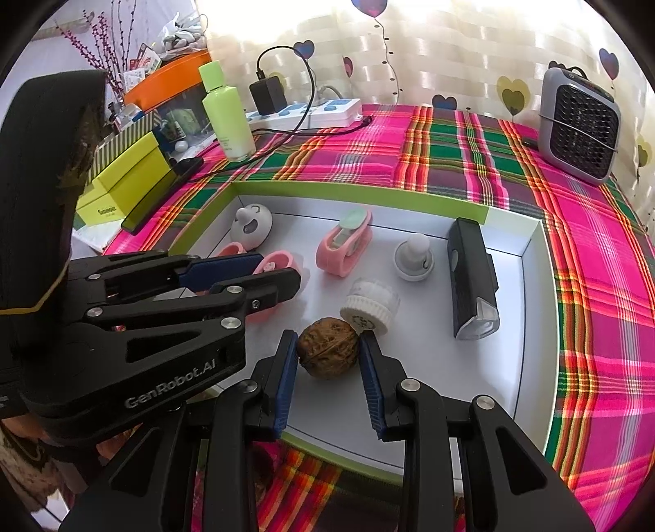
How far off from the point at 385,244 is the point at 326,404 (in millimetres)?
107

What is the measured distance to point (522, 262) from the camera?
131 mm

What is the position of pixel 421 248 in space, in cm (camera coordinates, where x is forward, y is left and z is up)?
(12.1, -4.9, 1.3)

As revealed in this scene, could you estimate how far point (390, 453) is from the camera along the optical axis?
9.2 cm

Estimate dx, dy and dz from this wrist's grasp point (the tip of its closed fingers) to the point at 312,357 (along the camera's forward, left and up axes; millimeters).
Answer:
(-22, 7, 0)

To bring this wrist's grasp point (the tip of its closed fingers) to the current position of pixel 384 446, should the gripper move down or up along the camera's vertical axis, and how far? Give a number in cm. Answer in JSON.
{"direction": "down", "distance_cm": 4.3}

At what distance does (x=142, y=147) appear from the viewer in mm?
317

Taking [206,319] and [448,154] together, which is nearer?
[206,319]

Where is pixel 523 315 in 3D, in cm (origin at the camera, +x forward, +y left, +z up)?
(11.2, -11.5, -2.4)

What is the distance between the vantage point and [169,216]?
0.267m

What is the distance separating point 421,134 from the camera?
0.263 meters

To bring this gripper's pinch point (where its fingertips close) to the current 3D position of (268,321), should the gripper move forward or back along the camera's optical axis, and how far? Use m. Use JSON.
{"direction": "forward", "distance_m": 0.019}

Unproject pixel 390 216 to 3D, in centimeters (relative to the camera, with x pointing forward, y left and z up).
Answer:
(16.2, -4.3, 3.9)

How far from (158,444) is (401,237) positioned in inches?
6.68

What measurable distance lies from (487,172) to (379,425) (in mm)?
241

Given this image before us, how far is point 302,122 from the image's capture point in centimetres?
32.5

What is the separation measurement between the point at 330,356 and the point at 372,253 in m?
0.081

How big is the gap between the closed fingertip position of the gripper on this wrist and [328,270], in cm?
4.6

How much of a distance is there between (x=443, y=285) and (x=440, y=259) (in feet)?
0.066

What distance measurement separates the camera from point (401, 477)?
2.43 inches

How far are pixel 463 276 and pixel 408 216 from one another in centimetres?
5.9

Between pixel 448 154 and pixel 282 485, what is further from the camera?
pixel 448 154

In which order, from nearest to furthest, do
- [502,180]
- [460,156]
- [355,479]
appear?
[355,479], [502,180], [460,156]

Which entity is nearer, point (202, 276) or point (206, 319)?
point (206, 319)

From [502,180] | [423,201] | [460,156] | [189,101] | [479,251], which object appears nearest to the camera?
[479,251]

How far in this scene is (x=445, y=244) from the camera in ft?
0.504

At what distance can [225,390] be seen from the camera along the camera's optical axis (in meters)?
0.073
